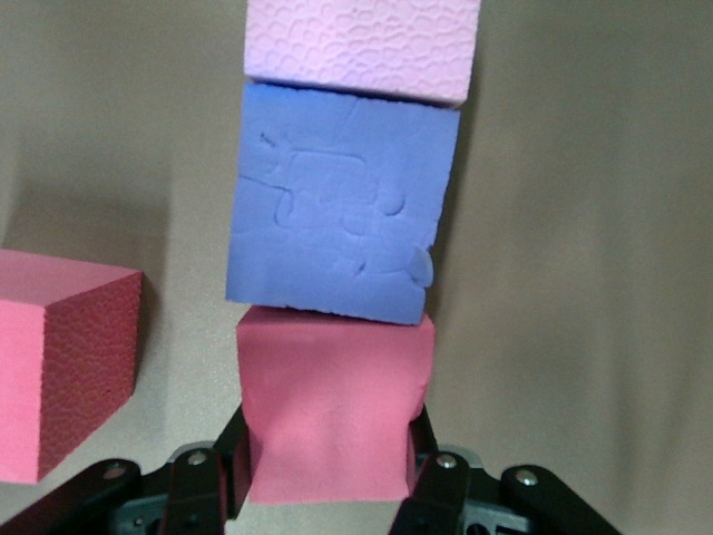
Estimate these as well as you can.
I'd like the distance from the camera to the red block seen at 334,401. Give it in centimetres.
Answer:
~12.8 centimetres
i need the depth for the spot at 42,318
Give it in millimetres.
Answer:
~125 millimetres
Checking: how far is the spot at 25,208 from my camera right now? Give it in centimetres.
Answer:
~17.6 centimetres
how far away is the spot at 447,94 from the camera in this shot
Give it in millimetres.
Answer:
~115 millimetres
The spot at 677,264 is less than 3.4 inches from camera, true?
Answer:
no
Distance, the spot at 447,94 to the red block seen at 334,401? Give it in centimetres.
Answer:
~9.2 centimetres
